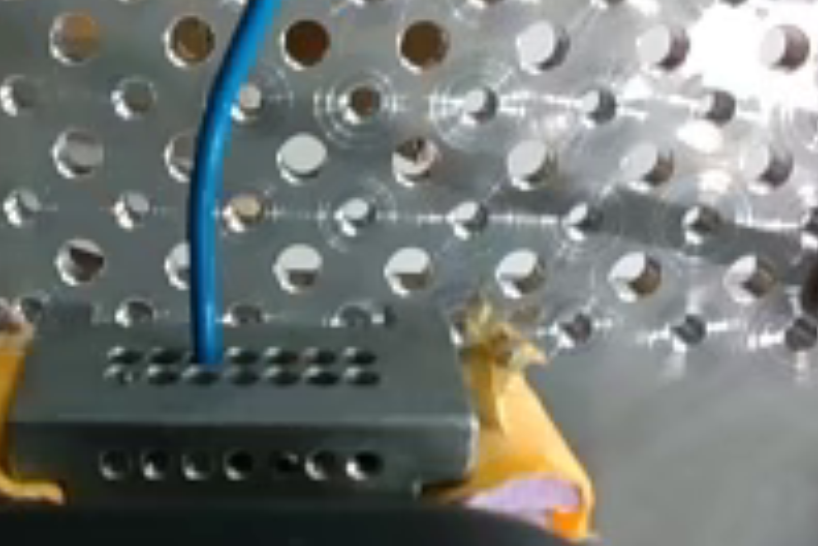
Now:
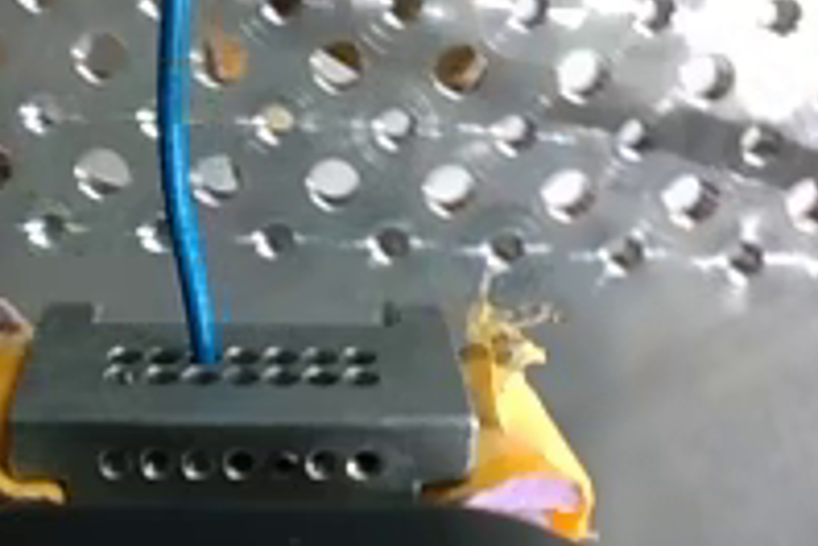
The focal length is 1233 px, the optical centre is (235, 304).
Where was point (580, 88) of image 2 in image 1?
[528, 176]
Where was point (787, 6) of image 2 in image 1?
[721, 97]
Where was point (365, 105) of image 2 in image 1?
[327, 195]
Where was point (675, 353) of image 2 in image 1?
[627, 419]
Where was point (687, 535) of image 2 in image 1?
out of view
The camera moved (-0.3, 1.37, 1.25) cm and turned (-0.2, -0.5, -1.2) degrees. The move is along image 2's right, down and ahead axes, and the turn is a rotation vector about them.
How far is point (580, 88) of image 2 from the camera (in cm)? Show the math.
Same point in image 1: (528, 176)
Lens distortion: small
Without the rotation = (528, 176) rotated by (0.2, 0.5, 1.2) degrees = (542, 178)
Parallax in y = 178 - 88 = 90 px
Pixels from centre = 178 - 304 = -126 px
Depth = (focal length * move down - pixels from centre * move ahead) / parallax = (1233 * 1.37 - (-126) * 1.25) / 90 = (1689.21 - (-157.5)) / 90 = 1846.71 / 90 = 20.5 cm
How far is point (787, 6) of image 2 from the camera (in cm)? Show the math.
Same point in image 1: (721, 97)
Lens distortion: small
Without the rotation = (721, 97) rotated by (0.2, 0.5, 1.2) degrees = (738, 102)
Parallax in y = 102 - 6 = 96 px
Pixels from centre = 102 - 304 = -202 px
Depth = (focal length * move down - pixels from centre * move ahead) / parallax = (1233 * 1.37 - (-202) * 1.25) / 96 = (1689.21 - (-252.5)) / 96 = 1941.71 / 96 = 20.2 cm
